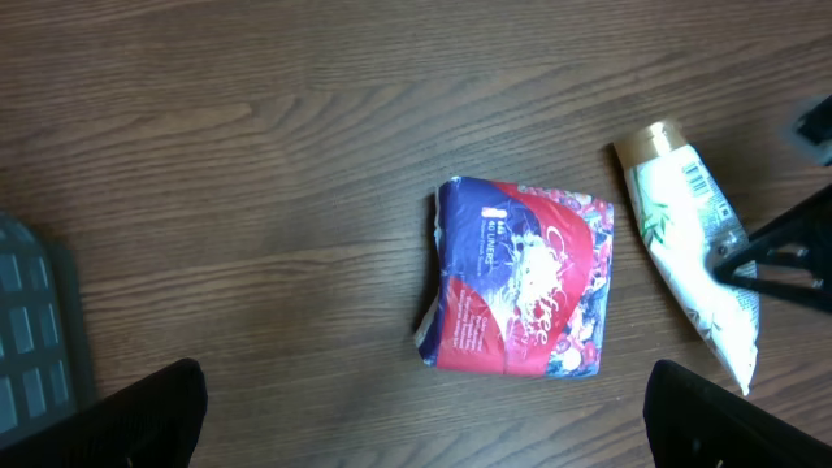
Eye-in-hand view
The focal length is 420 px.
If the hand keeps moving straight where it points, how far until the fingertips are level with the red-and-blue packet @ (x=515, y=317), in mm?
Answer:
157 mm
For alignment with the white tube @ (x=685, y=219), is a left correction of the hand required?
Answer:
no
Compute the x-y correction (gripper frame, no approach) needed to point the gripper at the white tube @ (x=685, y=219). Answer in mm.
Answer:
200 mm to the right and 55 mm down
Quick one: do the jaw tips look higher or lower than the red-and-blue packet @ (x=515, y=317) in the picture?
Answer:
lower
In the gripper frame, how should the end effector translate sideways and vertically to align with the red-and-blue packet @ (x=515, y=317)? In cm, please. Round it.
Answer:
6 cm to the right and 10 cm down
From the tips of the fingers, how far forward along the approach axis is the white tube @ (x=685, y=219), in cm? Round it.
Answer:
22 cm
